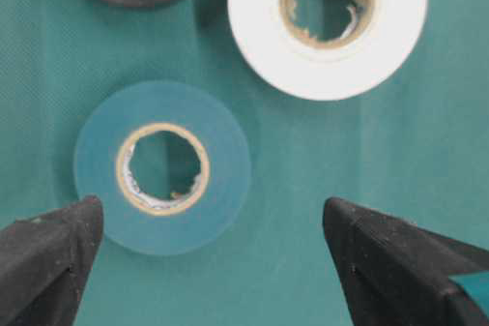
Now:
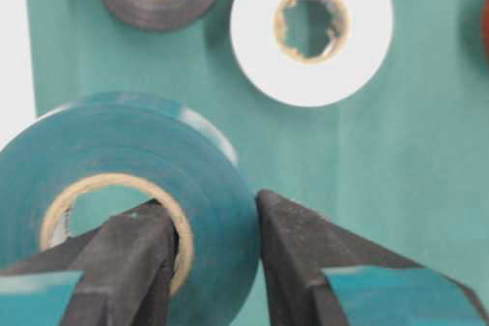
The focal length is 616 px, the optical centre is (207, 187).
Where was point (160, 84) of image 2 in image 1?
[143, 74]
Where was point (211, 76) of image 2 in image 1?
[204, 64]
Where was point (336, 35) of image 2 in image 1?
[358, 11]
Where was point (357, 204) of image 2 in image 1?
hidden
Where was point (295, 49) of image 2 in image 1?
[306, 31]
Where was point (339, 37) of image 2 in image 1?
[362, 14]
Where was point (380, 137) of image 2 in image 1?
[409, 137]
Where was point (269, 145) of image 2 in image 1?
[275, 147]
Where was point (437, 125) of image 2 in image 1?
[479, 121]
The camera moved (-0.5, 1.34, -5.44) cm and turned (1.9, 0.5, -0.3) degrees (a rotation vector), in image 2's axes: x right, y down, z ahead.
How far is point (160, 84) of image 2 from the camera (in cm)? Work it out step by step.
Same point in image 1: (143, 74)
Lens distortion: small
Without the rotation = (143, 74) rotated by (-1.9, -0.5, 0.3) degrees = (138, 95)
Disparity in x = 138 − 160 = -22 px
Pixels from centre = 138 − 207 = -69 px
Depth = (focal length × move right − pixels from centre × move ahead) / disparity = (616 × (-0.5) − (-69) × (-5.44)) / (-22) = (-308 − 375.36) / (-22) = -683.36 / (-22) = 31.1 cm
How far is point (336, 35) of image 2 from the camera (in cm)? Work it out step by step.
Same point in image 1: (358, 11)
Lens distortion: small
Without the rotation = (358, 11) rotated by (-1.9, -0.5, 0.3) degrees = (352, 34)
Disparity in x = 352 − 336 = 16 px
Pixels from centre = 352 − 207 = 145 px
Depth = (focal length × move right − pixels from centre × move ahead) / disparity = (616 × (-0.5) − 145 × (-5.44)) / 16 = (-308 − (-788.8)) / 16 = 480.8 / 16 = 30.1 cm
